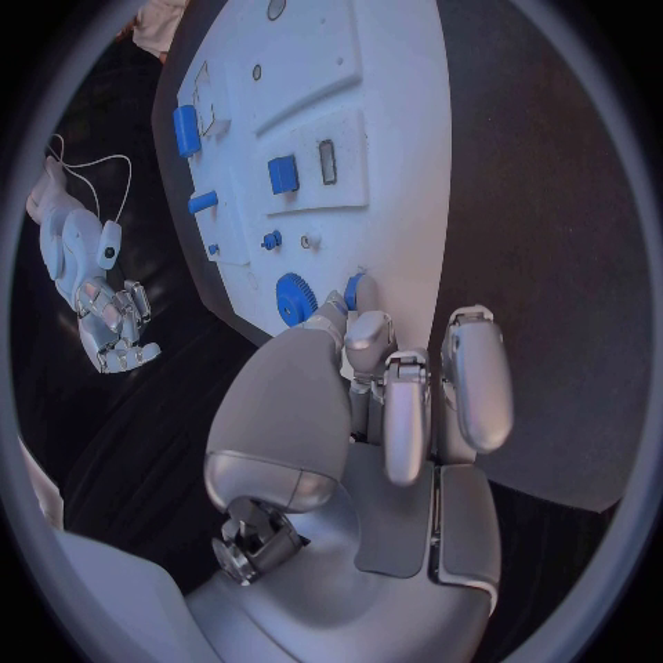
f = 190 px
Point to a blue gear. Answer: <294, 299>
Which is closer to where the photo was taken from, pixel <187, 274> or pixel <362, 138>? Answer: Pixel <362, 138>
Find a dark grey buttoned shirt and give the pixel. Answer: I don't see any dark grey buttoned shirt in this image.
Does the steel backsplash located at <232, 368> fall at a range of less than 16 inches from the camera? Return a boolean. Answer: I don't see the steel backsplash anywhere in the frame.
